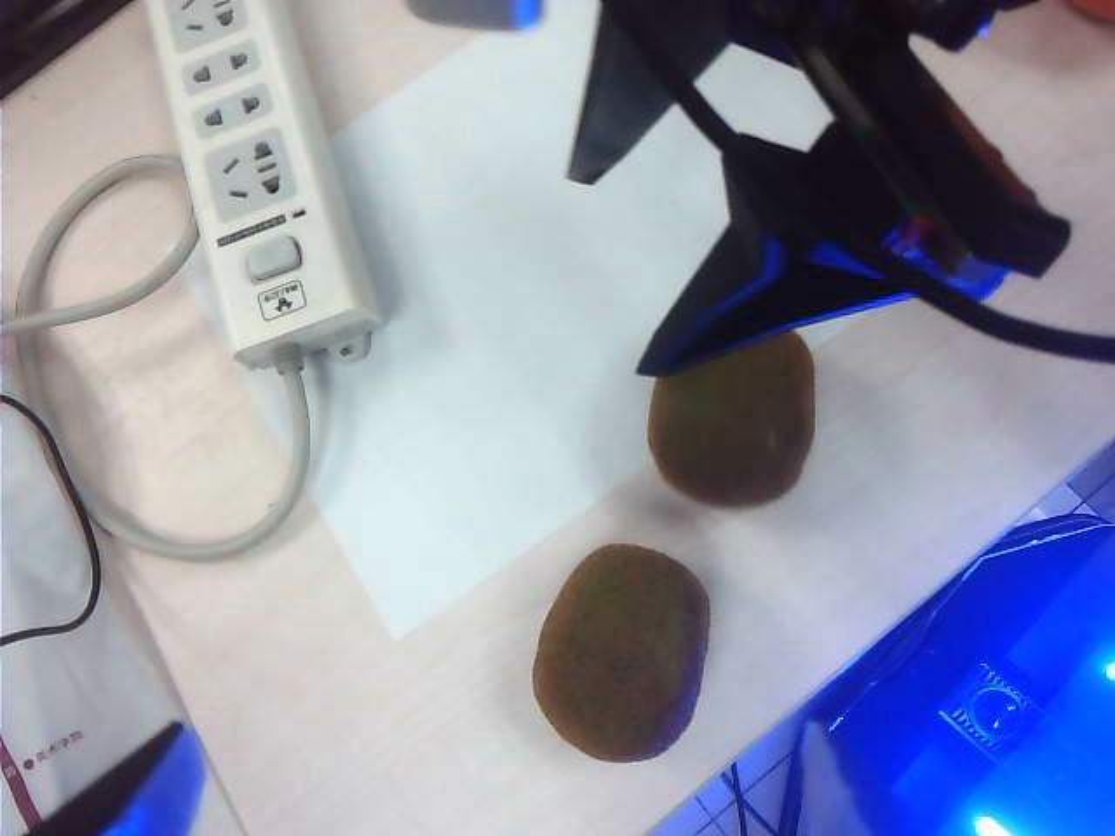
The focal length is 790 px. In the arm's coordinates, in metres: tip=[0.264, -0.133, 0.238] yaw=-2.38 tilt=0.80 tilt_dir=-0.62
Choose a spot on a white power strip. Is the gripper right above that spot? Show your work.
White power strip: at (291, 279)
Where the gripper would land: (640, 682)
Error right in the picture ≈ -0.137 m
Error up in the picture ≈ 0.149 m
Picture right, in the arm's axes = (cos(yaw), sin(yaw)) = (cos(-2.38), sin(-2.38)) = (-0.724, -0.690)
Picture up, in the arm's axes = (-sin(yaw), cos(yaw)) = (0.690, -0.724)
Move = error right × picture right + error up × picture up = -0.137 × (-0.724, -0.690) + 0.149 × (0.690, -0.724) = (0.202, -0.013) m
New position = tip + move = (0.264, -0.133) + (0.202, -0.013) = (0.466, -0.146) m
Distance to move = √(0.202² + (-0.013)²) = 0.202 m
Lined up (within 0.02 m)? 0.202 ≥ 0.02, so no
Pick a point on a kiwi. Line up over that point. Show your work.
Kiwi: at (624, 631)
Where the gripper would land: (640, 682)
Error right in the picture ≈ -0.005 m
Error up in the picture ≈ 0.016 m
Picture right, in the arm's axes = (cos(yaw), sin(yaw)) = (cos(-2.38), sin(-2.38)) = (-0.724, -0.690)
Picture up, in the arm's axes = (-sin(yaw), cos(yaw)) = (0.690, -0.724)
Move = error right × picture right + error up × picture up = -0.005 × (-0.724, -0.690) + 0.016 × (0.690, -0.724) = (0.015, -0.008) m
New position = tip + move = (0.264, -0.133) + (0.015, -0.008) = (0.279, -0.141) m
Distance to move = √(0.015² + (-0.008)²) = 0.017 m
Lined up before moving (within 0.02 m)? 0.017 < 0.02, so yes
